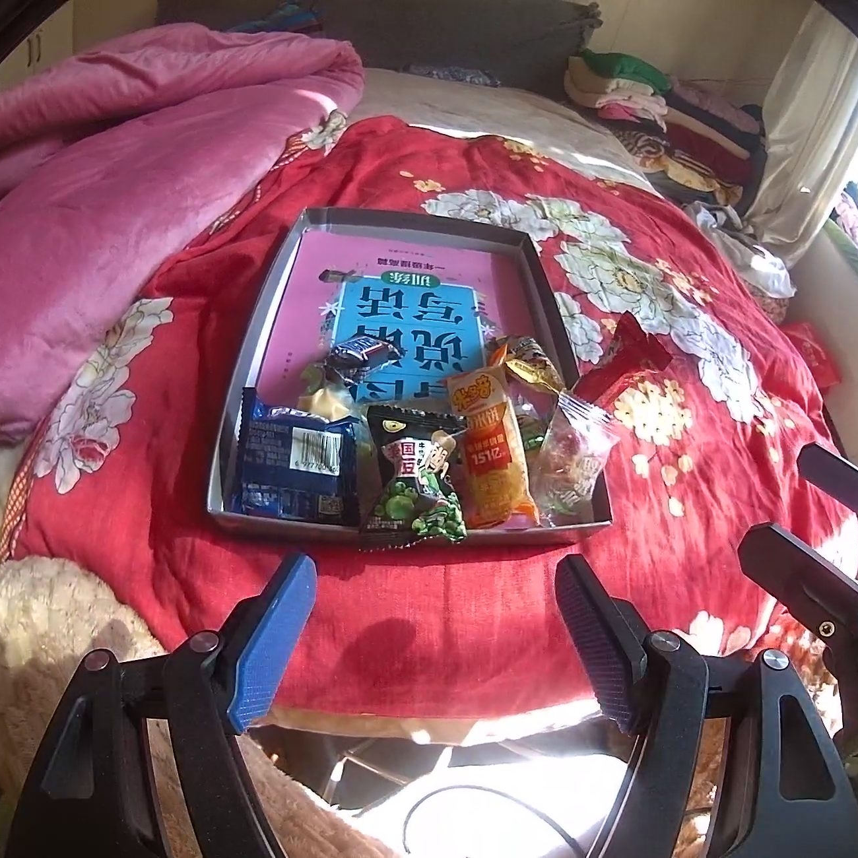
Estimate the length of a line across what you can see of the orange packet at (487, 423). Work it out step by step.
Physical size: about 8.4 cm
Opposite edges: (480, 370), (502, 522)
Apparent size = sqrt((502 - 480)^2 + (522 - 370)^2) = 154 px
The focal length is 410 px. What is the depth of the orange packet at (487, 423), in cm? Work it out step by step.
Depth = focal length * physical size / apparent size = 410 * 8.4 / 154 = 22.4 cm
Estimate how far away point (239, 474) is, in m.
0.19
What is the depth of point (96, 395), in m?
0.23
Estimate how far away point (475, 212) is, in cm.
42.1
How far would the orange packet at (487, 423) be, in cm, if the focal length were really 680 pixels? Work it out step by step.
Depth = focal length * physical size / apparent size = 680 * 8.4 / 154 = 37.1 cm
